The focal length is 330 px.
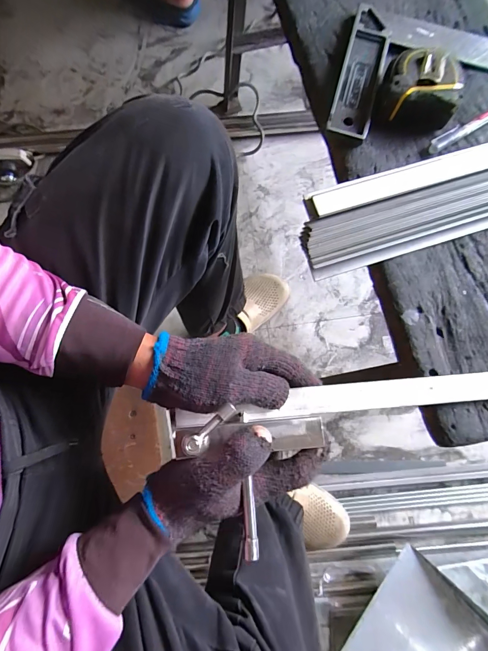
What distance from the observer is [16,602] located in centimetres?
23.3

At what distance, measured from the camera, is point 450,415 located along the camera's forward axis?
1.060 ft

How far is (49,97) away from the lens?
2.813 feet

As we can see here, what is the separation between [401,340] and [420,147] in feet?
0.727

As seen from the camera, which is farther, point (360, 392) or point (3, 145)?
point (3, 145)

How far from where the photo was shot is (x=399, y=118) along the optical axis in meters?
0.365

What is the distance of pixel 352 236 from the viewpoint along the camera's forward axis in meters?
0.341

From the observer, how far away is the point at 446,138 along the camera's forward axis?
36.9 cm

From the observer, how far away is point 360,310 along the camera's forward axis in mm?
746

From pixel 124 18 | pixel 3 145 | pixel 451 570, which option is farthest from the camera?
pixel 124 18

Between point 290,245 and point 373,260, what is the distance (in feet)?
1.448

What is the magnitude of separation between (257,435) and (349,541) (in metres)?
0.557

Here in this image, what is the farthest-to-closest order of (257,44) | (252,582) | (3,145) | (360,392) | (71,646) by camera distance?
1. (3,145)
2. (257,44)
3. (252,582)
4. (360,392)
5. (71,646)

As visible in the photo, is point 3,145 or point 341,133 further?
point 3,145

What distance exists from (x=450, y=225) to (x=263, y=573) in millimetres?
434

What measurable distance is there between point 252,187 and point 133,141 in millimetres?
565

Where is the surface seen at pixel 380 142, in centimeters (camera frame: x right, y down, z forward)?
(15.4, -20.6, 37.2)

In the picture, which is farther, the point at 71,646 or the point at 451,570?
the point at 451,570

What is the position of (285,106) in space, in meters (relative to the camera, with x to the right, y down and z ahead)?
(0.101, -0.534, 0.805)

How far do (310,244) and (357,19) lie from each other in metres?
0.290

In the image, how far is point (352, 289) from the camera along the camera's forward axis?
0.752 metres

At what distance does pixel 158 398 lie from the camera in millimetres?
283

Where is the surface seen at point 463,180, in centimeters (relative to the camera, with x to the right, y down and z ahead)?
(23.5, -15.5, 35.4)
